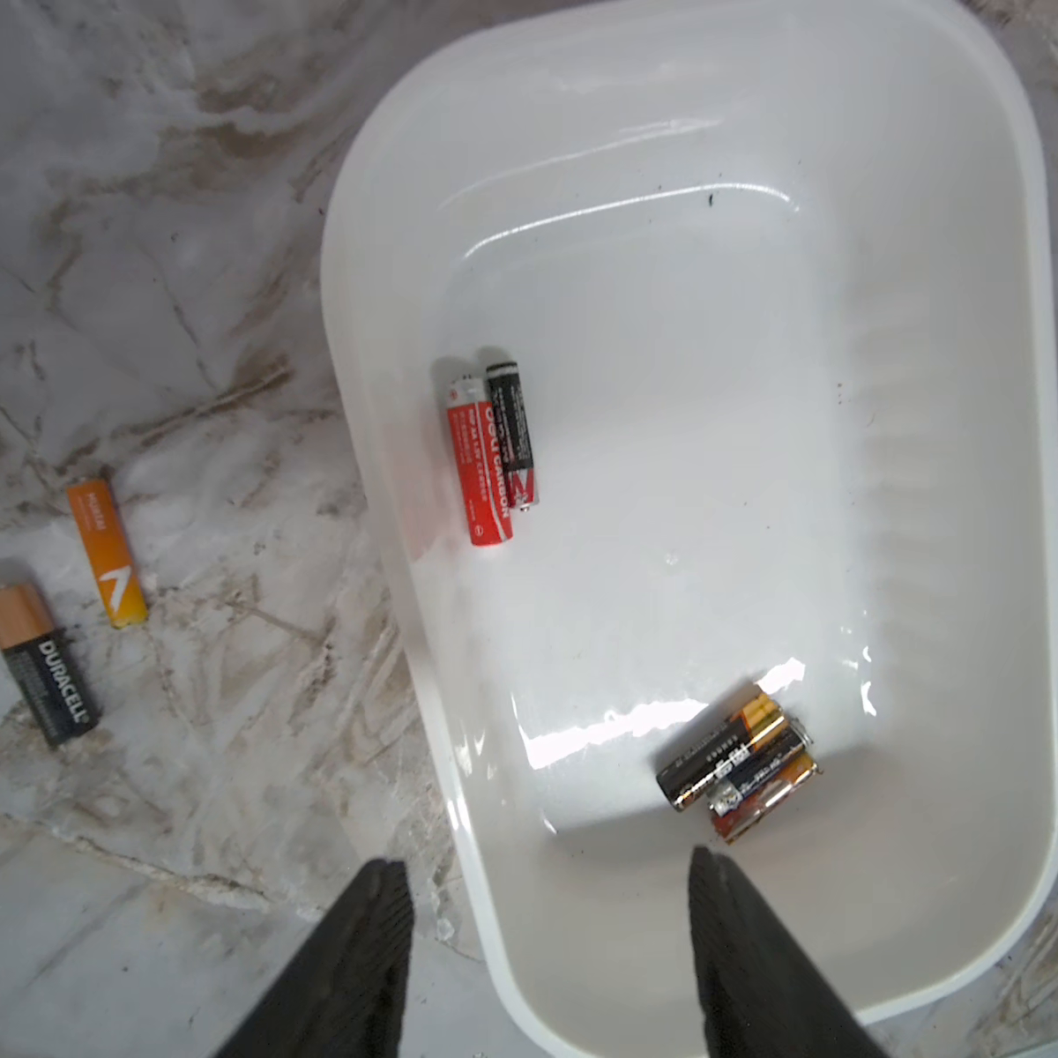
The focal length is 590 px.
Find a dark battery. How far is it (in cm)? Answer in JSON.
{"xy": [753, 725], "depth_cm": 21.1}
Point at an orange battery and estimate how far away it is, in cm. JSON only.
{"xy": [89, 497], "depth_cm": 17.8}
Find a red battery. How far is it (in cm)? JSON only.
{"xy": [471, 409], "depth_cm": 18.3}
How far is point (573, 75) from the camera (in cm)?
12.5
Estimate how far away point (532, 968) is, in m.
0.171
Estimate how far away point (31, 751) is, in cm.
19.7
